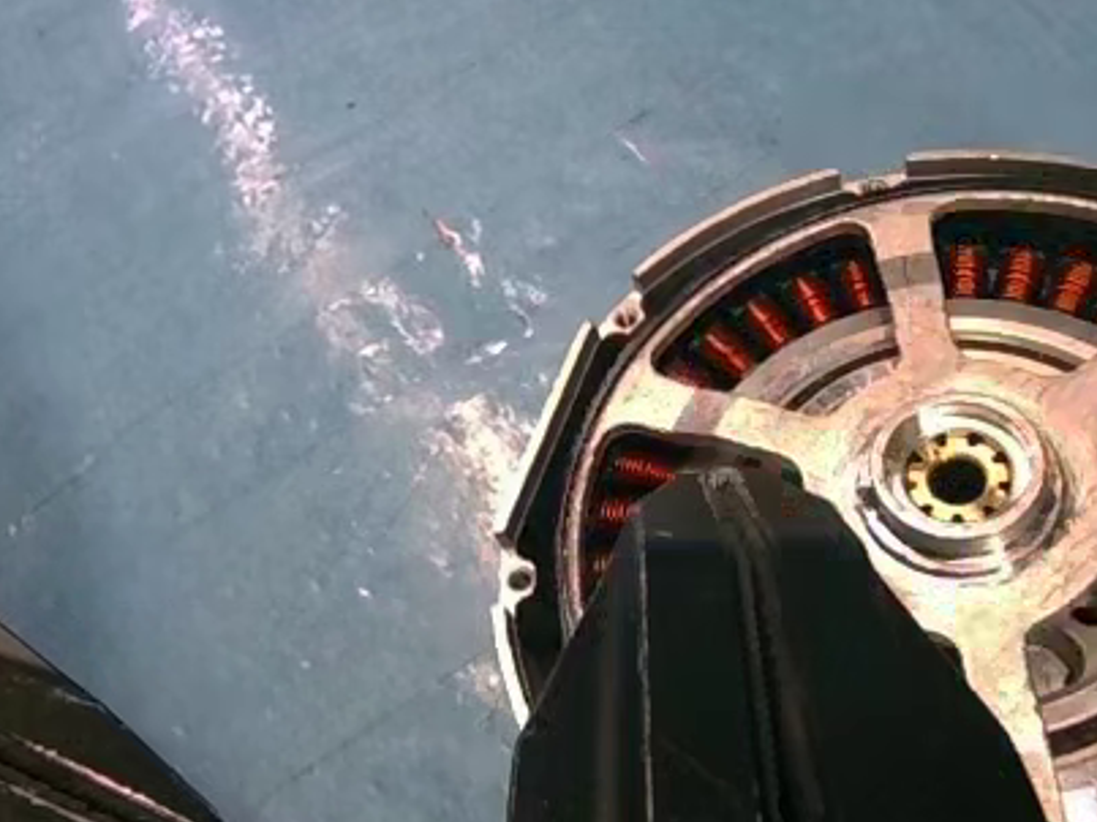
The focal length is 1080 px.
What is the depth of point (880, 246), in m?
0.13
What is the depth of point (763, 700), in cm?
6.6
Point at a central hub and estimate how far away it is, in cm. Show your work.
Location: (962, 483)
Opposite edges: (861, 487), (1057, 487)
Span in pixels = 1057 − 861 = 196 px
True span ≈ 1.9 cm
Depth = focal length × true span / span in pixels = 1080 × 1.9 / 196 = 10.5 cm
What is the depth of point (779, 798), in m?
0.06
